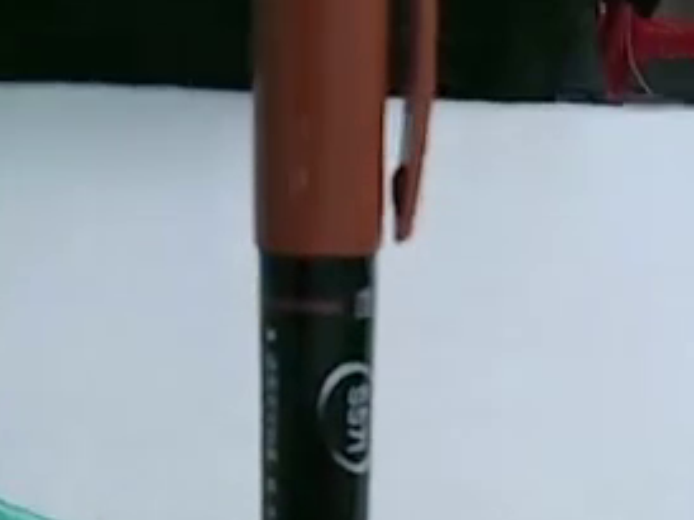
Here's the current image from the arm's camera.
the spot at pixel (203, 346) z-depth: 329 millimeters
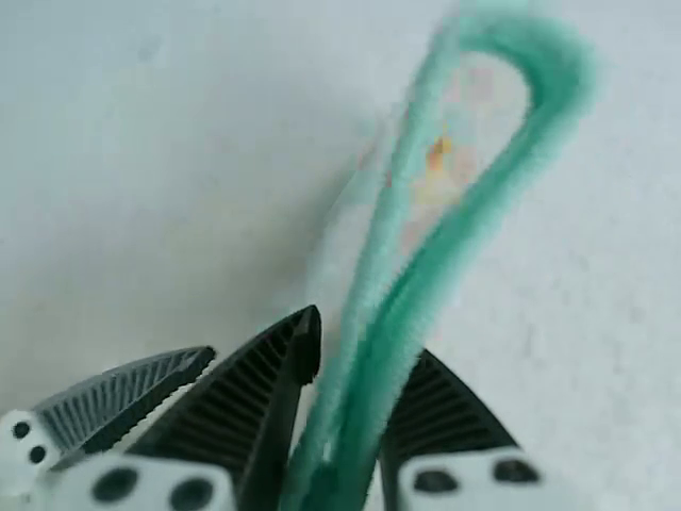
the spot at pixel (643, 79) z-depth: 293 millimeters
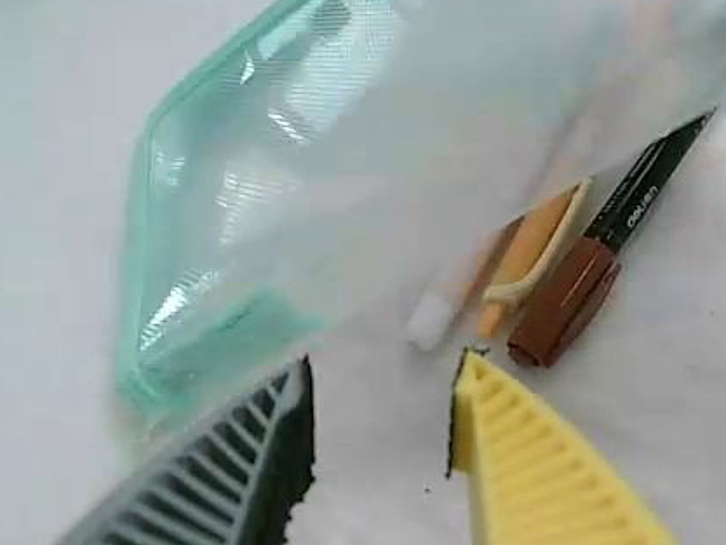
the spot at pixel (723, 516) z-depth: 191 millimeters
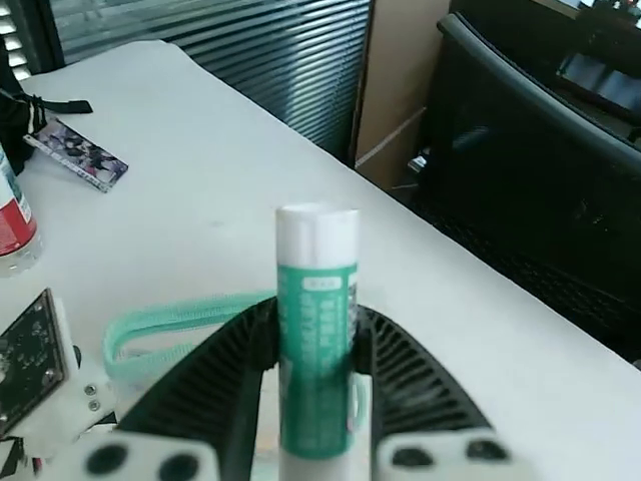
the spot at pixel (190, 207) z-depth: 520 millimeters
